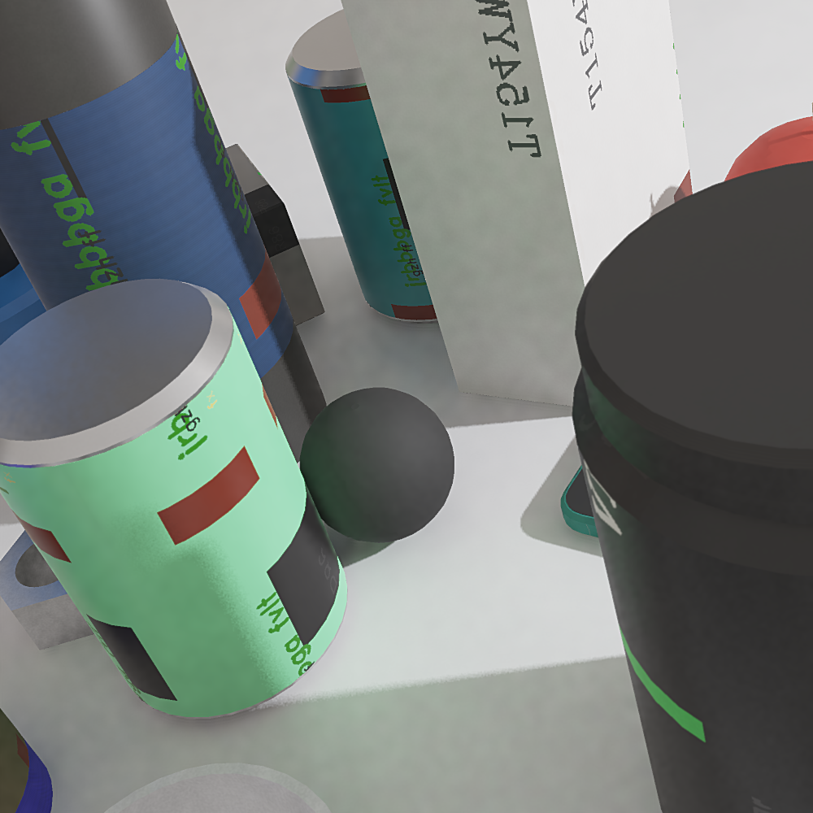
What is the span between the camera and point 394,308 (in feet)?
1.512

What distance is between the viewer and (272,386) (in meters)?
0.399

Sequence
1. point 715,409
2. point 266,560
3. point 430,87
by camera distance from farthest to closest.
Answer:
point 430,87 → point 266,560 → point 715,409

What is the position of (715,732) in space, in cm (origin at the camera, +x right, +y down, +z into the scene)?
(5.5, 5.9, 20.8)

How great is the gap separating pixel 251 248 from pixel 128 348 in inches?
3.86

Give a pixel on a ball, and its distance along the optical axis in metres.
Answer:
[377, 464], 0.343 metres

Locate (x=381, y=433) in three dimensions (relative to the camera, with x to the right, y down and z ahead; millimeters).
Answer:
(-7, 8, 345)

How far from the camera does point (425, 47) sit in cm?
33.1

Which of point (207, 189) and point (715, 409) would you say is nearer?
point (715, 409)

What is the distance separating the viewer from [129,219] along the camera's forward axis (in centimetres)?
34.4

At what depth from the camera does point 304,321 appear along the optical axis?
0.488 meters

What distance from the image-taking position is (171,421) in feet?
0.902

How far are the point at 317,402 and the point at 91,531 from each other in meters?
0.152

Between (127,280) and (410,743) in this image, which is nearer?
(410,743)

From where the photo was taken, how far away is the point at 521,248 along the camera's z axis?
36.4 cm

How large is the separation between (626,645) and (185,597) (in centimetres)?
12.4

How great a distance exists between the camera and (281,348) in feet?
1.314

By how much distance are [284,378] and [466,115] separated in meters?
0.116
